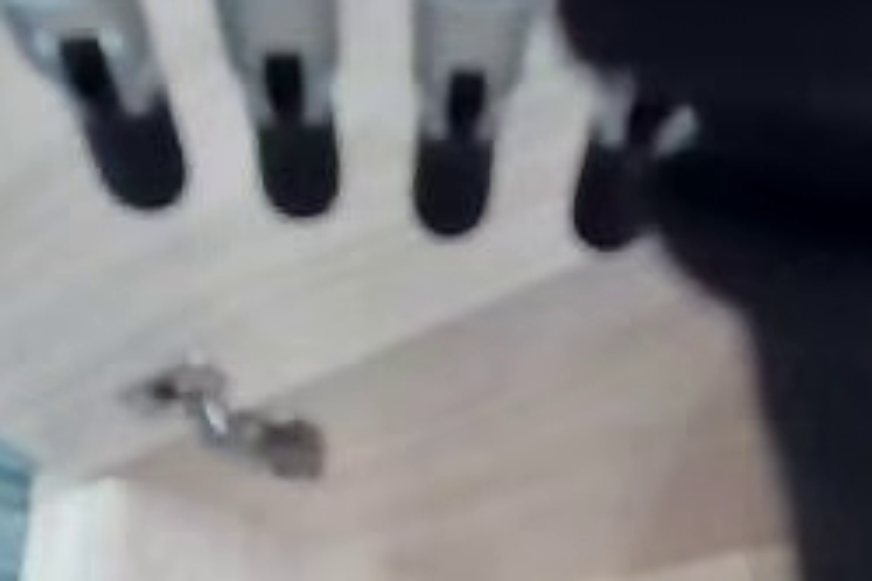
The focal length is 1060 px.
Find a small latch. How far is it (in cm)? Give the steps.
Position in the image: (285, 446)
Edges: (151, 376), (324, 462)
Size in the image = sqrt((324 - 151)^2 + (462 - 376)^2) = 193 px
Real size ≈ 9.5 cm
Distance from the camera = focal length * real size / size in the image = 1060 * 9.5 / 193 = 52.2 cm
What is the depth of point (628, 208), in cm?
11.4
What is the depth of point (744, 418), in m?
0.489
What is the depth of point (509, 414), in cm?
48.2
